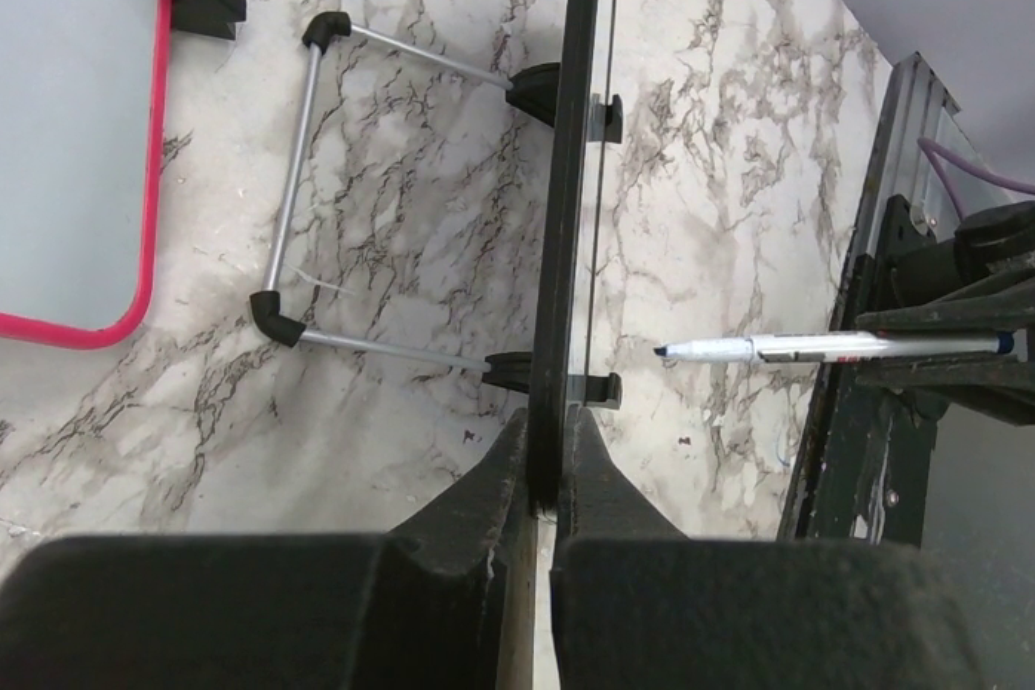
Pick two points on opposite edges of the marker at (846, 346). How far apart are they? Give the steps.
Physical span ≈ 12.5 cm
Edge pixels: (657, 354), (1013, 340)
Span in the image = √((1013 - 657)² + (354 - 340)²) = 356 px
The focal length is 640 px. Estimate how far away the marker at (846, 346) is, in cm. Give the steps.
Distance from the camera = focal length × physical span / span in the image = 640 × 12.5 / 356 = 22.5 cm
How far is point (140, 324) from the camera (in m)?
0.231
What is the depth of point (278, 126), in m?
0.276
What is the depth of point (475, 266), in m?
0.318
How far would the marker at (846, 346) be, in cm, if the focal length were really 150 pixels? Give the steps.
Distance from the camera = focal length × physical span / span in the image = 150 × 12.5 / 356 = 5.3 cm
